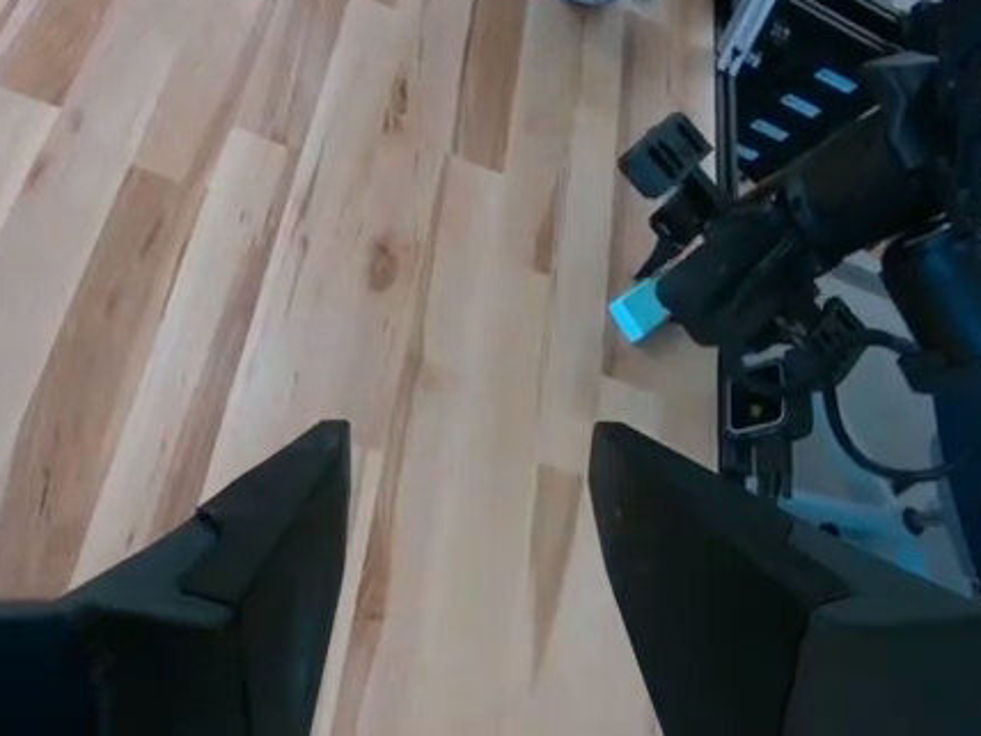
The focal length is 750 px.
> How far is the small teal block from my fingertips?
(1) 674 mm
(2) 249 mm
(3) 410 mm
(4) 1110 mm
(3)
